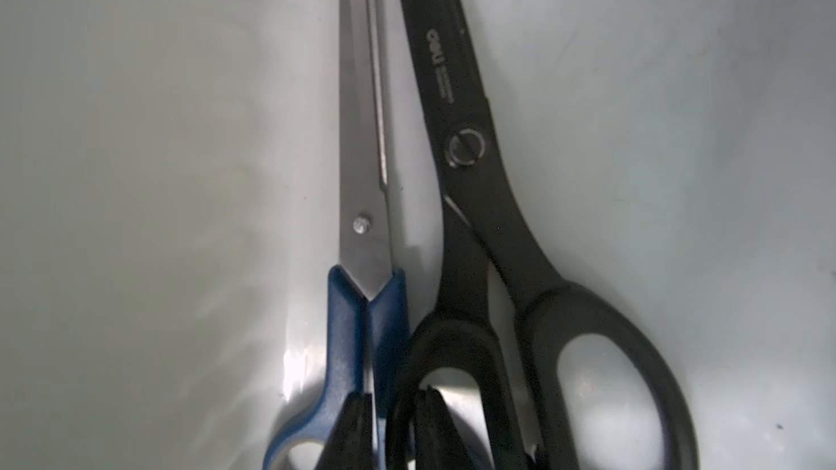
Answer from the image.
- Which way and how far, horizontally and vertically, to line the fingers up with the blue scissors near (367,293)?
[A] left: 0.005m, up: 0.025m [B] left: 0.005m, down: 0.025m
- A
- Report the distance the blue scissors near (367,293) lies ahead of the fingertips along the gripper's heading. Give it in m.
- 0.011m
- please estimate depth for the black scissors near (563,312)
[A] 0.085m [B] 0.569m [C] 0.302m [D] 0.160m
- A
- Give the two-axis move, ignoring depth, that centers the gripper on the black scissors near (563,312).
[A] right: 0.039m, up: 0.028m [B] right: 0.039m, down: 0.028m [C] left: 0.039m, up: 0.028m [D] left: 0.039m, down: 0.028m
- A
